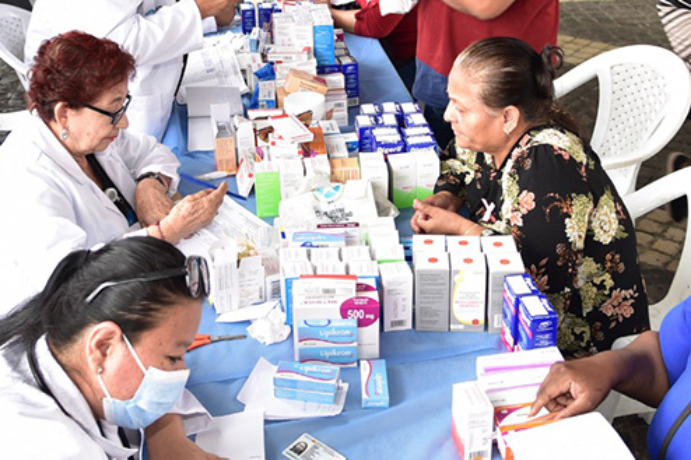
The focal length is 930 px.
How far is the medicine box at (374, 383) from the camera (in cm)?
211.3
